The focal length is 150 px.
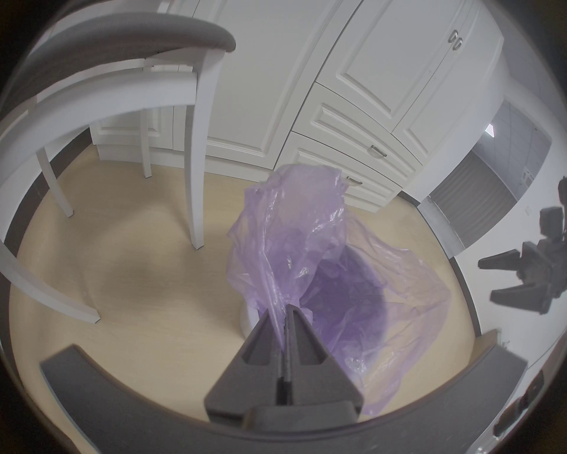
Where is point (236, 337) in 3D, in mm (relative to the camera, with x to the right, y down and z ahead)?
(-106, 251, 296)

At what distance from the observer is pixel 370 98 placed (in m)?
0.394

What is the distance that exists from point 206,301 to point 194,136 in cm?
33.8

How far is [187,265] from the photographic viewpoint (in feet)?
1.140

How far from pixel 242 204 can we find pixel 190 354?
477 millimetres

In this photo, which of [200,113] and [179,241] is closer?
[200,113]

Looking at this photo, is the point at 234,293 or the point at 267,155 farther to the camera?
the point at 267,155

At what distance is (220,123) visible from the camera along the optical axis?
0.425 m

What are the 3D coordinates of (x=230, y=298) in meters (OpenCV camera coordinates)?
(-0.130, 0.174, 0.347)

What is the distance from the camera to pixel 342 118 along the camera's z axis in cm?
45.4

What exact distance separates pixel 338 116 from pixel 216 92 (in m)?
0.407

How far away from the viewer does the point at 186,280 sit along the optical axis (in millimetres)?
327

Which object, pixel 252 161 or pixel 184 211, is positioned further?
pixel 252 161

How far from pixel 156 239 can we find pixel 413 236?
1.704 m

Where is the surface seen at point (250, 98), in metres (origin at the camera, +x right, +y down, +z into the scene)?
(-0.100, -0.395, 0.379)

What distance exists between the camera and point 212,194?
52.6 cm

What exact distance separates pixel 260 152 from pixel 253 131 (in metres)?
0.088

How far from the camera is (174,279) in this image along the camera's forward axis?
31.4cm

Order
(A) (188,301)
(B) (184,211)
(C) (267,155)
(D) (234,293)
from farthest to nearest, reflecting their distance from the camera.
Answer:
(C) (267,155) → (B) (184,211) → (D) (234,293) → (A) (188,301)

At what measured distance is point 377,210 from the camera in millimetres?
958

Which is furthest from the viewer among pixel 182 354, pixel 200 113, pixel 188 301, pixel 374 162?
pixel 374 162

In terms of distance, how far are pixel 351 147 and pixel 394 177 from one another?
37.7 centimetres

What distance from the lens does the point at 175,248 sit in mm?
358
